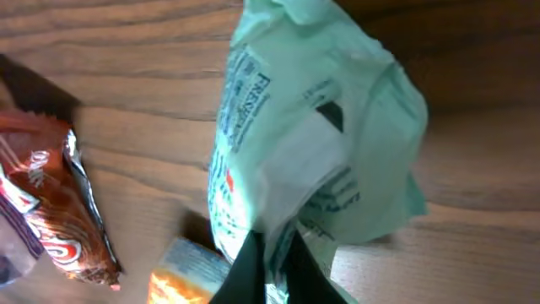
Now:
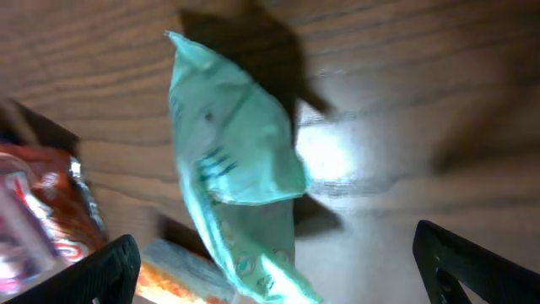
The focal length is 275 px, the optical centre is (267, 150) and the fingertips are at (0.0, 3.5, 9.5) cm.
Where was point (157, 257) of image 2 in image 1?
[184, 266]
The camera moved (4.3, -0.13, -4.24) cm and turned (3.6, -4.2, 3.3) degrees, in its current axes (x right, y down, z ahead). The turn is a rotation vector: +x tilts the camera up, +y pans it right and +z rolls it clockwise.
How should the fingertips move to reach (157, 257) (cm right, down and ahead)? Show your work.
Match in image 1: (184, 266)
Lens distortion: small
Without the rotation = (184, 266) rotated by (-3.6, 4.2, -3.3) degrees = (211, 289)
Disparity in x = 211 - 157 = 54 px
Pixels from centre = 211 - 267 = -56 px
Depth = (focal length * move right - pixels from centre * move ahead) / disparity = (275 * 4.3 - (-56) * (-4.24)) / 54 = (1182.5 - 237.44) / 54 = 945.06 / 54 = 17.5 cm
Right of the camera = (x - centre x) * depth / focal length = (157 - 267) * 17.5 / 275 = -7.0 cm
Down from the camera = (y - centre y) * depth / focal length = (257 - 150) * 17.5 / 275 = 6.8 cm
Offset = (right, down, depth) - fingertips = (-7.0, 6.8, 17.5) - (0.0, 3.5, 9.5) = (-7.0, 3.3, 8.0) cm
Between the fingers? no
